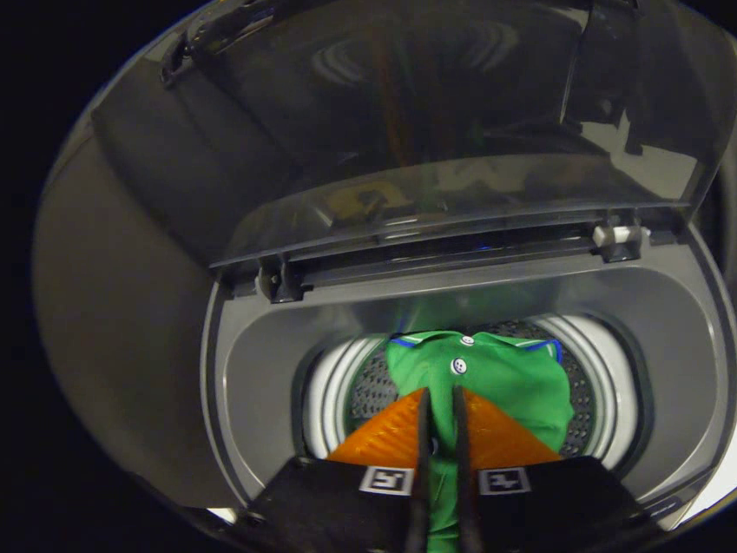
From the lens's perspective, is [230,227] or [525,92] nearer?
[525,92]

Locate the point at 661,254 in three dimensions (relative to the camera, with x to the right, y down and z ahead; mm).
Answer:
(183, -18, 109)

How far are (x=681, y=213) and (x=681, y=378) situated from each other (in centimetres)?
13.2

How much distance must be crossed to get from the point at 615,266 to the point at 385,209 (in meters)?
0.147

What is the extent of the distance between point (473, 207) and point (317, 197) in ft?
0.301

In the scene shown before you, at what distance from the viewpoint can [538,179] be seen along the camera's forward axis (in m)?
0.124

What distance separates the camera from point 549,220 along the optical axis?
14.3 centimetres

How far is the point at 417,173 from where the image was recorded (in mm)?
139

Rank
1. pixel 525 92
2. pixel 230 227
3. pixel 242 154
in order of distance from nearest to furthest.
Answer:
pixel 525 92, pixel 242 154, pixel 230 227

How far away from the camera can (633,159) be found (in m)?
0.091

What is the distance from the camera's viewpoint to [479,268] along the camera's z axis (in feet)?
0.538

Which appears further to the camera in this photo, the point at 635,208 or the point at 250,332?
the point at 250,332

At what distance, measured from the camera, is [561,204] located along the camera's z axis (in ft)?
0.436

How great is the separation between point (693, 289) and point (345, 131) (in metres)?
0.230

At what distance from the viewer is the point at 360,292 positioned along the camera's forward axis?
19.0cm

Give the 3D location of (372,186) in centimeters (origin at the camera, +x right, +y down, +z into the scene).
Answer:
(0.0, -5.7, 15.1)

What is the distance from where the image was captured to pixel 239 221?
18.7 centimetres

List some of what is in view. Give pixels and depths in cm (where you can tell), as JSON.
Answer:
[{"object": "drum", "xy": [602, 391]}, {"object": "washing machine", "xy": [252, 375]}, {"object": "lid", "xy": [451, 130], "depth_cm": 11.3}, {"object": "green shirt", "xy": [507, 383]}]
